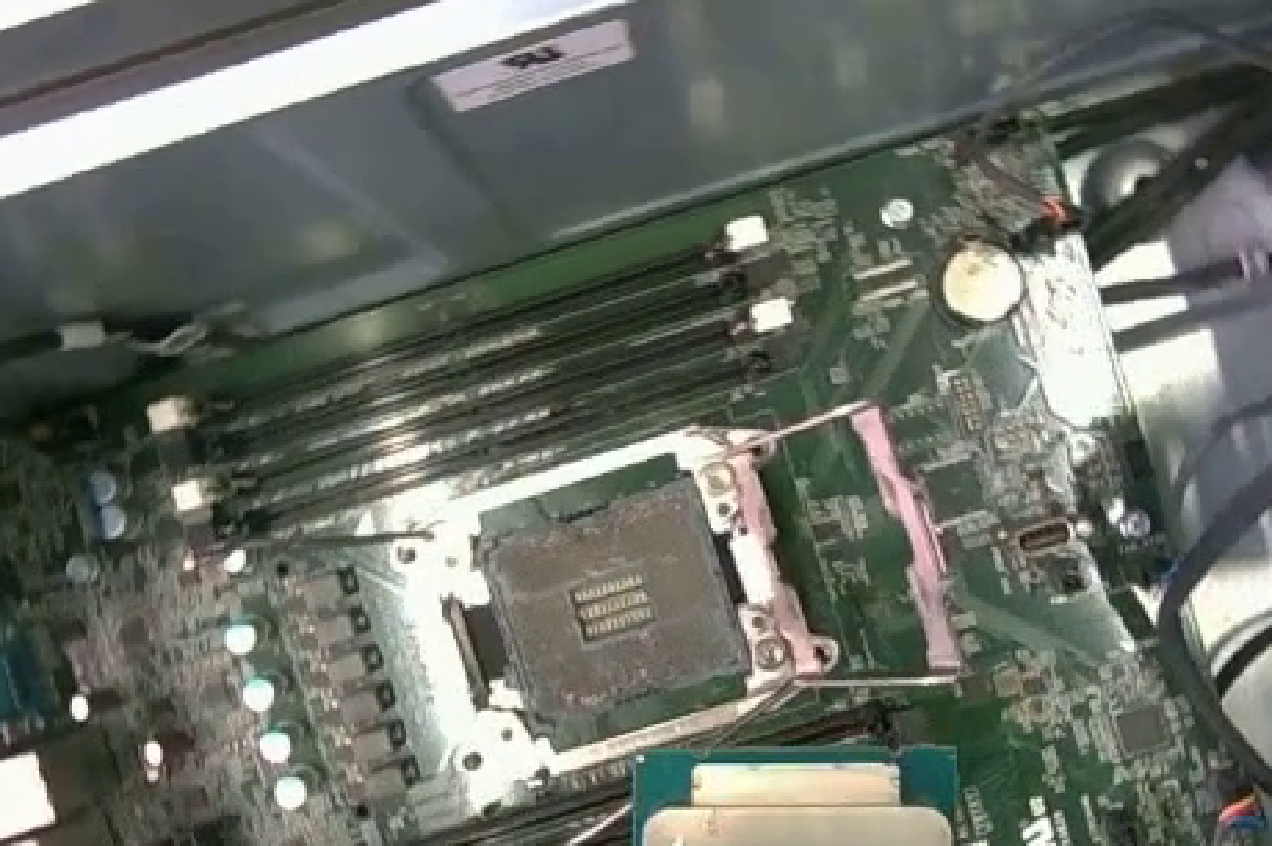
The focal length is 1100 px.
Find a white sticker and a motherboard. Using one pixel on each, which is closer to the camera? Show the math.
White sticker: at (579, 53), depth ≈ 17.1 cm
Motherboard: at (322, 620), depth ≈ 28.1 cm
Depths: 17.1 < 28.1
Answer: white sticker
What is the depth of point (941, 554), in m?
0.285
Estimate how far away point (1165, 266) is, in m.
0.300
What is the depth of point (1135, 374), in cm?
29.8
